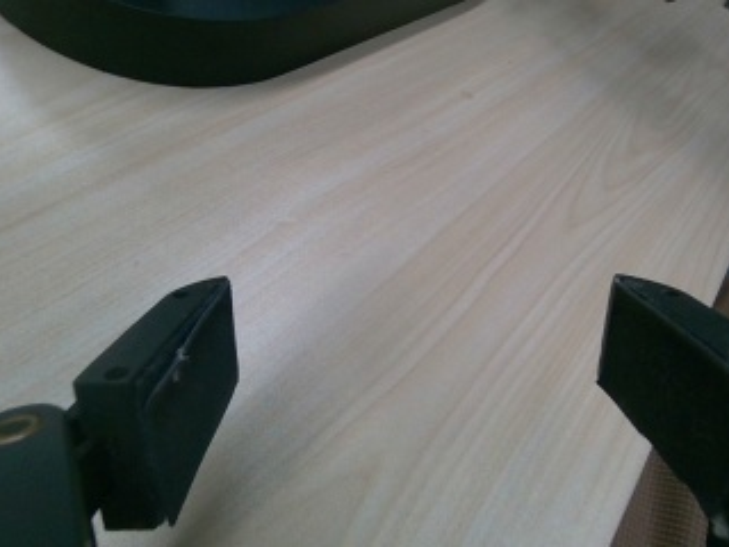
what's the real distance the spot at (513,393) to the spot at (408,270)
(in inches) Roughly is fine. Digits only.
2
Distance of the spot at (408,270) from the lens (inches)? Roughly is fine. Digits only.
7
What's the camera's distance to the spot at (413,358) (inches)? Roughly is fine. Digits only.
6
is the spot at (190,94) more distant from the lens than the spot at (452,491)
Yes.
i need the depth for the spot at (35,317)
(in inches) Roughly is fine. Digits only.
5
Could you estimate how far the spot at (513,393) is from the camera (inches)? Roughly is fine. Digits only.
6
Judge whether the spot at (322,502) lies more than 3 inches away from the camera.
Yes.
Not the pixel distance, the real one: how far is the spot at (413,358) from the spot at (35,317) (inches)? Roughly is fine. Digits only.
4
